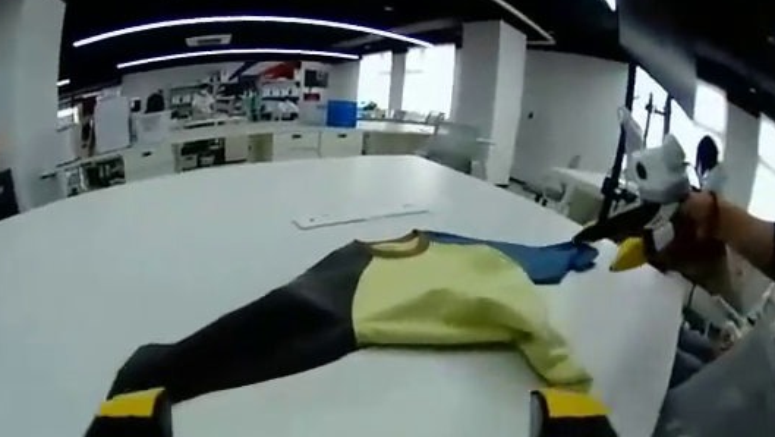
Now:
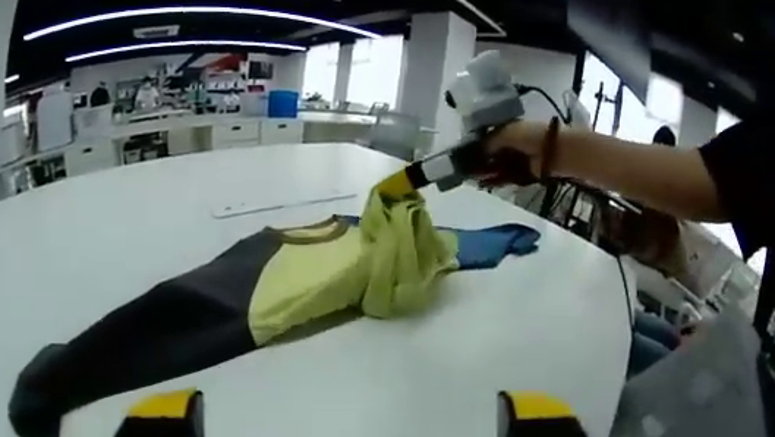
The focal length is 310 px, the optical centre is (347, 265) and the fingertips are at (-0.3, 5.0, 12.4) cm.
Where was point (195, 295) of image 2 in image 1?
[304, 302]
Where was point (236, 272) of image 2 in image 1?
[334, 282]
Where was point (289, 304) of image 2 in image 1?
[387, 312]
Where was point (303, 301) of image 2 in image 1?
[400, 310]
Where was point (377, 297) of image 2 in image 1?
[463, 309]
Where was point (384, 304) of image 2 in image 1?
[469, 316]
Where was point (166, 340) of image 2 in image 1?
[275, 344]
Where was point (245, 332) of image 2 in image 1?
[349, 337]
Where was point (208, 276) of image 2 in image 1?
[309, 285]
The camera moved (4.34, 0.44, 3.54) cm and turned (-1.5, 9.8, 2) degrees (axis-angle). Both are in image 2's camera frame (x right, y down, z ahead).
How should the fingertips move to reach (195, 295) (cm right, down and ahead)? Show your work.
Same point in image 1: (304, 302)
Lens distortion: too large to triangulate
Estimated depth ≈ 25.0 cm
Right of the camera ≈ -13.5 cm
Down from the camera ≈ 2.7 cm
From the fingertips = (right, down, depth) - fingertips = (-13.5, 2.7, 25.0) - (-0.3, 5.0, 12.4) = (-13.2, -2.3, 12.6) cm
Between the fingers? no
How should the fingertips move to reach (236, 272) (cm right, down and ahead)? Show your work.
Same point in image 1: (334, 282)
Lens distortion: too large to triangulate
Estimated depth ≈ 33.4 cm
Right of the camera ≈ -12.5 cm
Down from the camera ≈ 0.7 cm
From the fingertips = (right, down, depth) - fingertips = (-12.5, 0.7, 33.4) - (-0.3, 5.0, 12.4) = (-12.2, -4.3, 21.0) cm
Between the fingers? no
